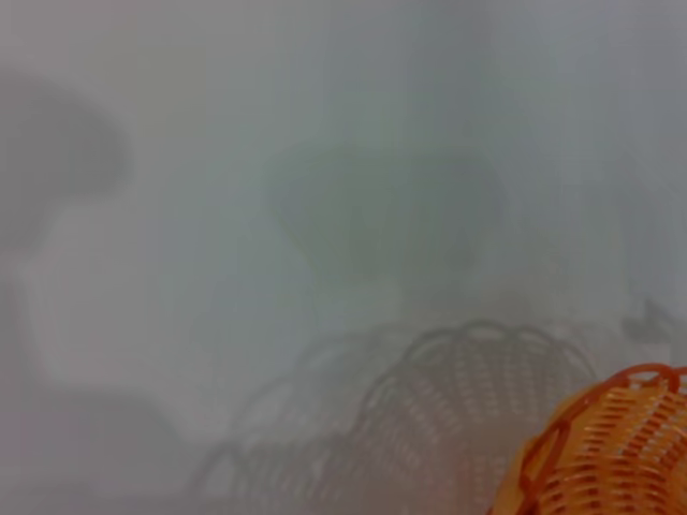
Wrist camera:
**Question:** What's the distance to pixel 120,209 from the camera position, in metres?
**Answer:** 0.194 metres

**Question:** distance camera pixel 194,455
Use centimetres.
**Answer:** 19.4 centimetres

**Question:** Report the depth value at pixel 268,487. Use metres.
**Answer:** 0.206 metres

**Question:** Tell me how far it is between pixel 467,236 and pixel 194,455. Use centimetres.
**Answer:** 14.8 centimetres

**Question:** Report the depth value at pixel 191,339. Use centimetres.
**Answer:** 19.9 centimetres

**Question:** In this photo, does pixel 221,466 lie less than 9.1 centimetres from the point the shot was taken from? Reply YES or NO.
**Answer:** NO

